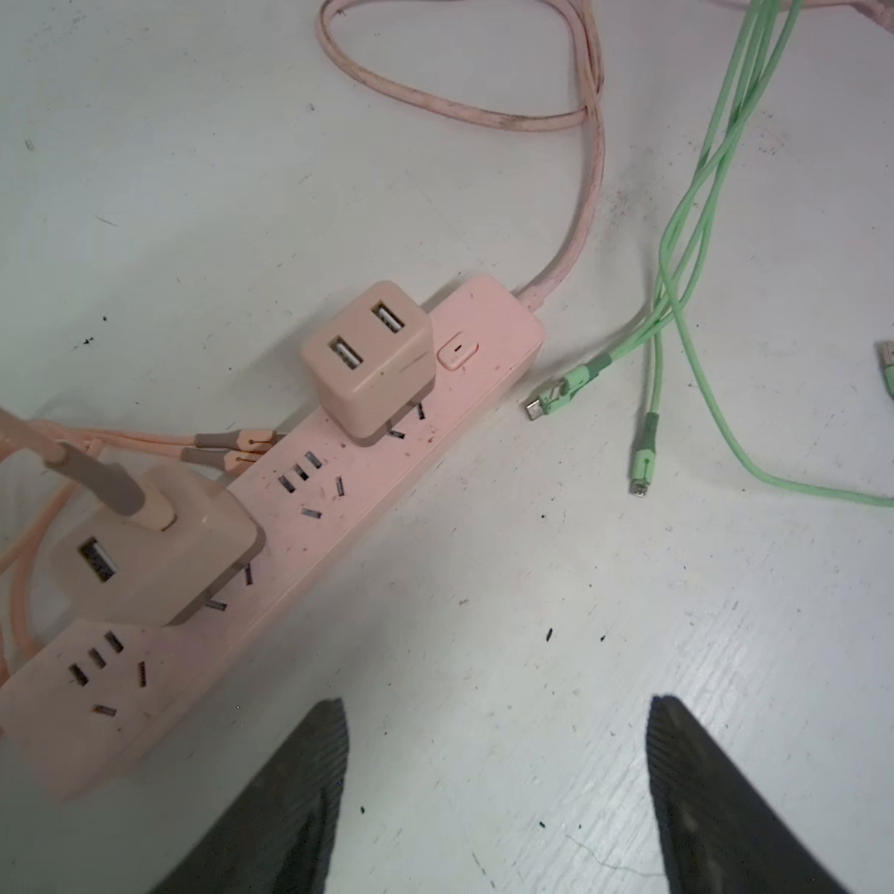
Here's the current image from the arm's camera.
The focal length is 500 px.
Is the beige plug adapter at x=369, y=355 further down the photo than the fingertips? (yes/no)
No.

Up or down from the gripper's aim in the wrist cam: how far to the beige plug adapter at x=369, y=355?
3.8 cm up.

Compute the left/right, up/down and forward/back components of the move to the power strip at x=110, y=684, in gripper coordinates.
12.8 cm left, 5.3 cm down, 5.1 cm forward.

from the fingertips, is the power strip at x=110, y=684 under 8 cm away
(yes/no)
No.

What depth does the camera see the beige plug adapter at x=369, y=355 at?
16.2 cm.

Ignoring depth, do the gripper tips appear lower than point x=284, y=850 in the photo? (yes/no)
No.

